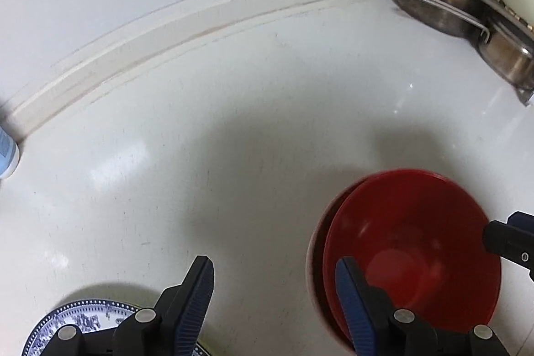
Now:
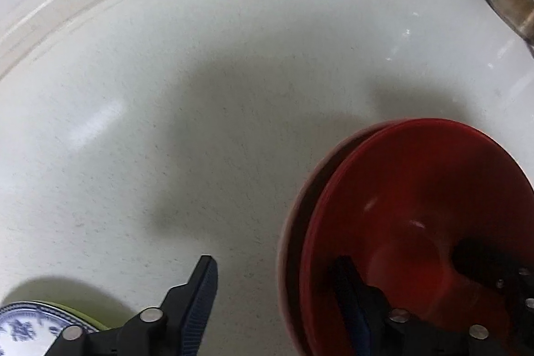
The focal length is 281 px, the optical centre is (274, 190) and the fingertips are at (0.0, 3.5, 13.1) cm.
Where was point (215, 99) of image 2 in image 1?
[246, 149]
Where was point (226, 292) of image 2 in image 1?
[258, 292]
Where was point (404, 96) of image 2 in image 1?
[403, 146]
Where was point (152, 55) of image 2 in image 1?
[193, 108]
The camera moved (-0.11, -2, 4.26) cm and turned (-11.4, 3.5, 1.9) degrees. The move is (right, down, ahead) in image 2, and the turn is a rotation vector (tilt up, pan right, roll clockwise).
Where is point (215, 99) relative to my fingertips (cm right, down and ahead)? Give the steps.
In image 1: (246, 149)
Lens distortion: too large to triangulate
Estimated depth ≈ 18.1 cm
Right of the camera ≈ -4.0 cm
Down from the camera ≈ -6.2 cm
From the fingertips = (right, down, depth) - fingertips = (-4.0, -6.2, 18.1) - (0.0, 3.5, 13.1) = (-4.0, -9.7, 5.0) cm
Between the fingers? no
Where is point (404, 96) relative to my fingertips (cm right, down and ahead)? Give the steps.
In image 1: (403, 146)
Lens distortion: too large to triangulate
Estimated depth ≈ 19.2 cm
Right of the camera ≈ 10.0 cm
Down from the camera ≈ -7.3 cm
From the fingertips = (right, down, depth) - fingertips = (10.0, -7.3, 19.2) - (0.0, 3.5, 13.1) = (10.0, -10.8, 6.1) cm
Between the fingers? no
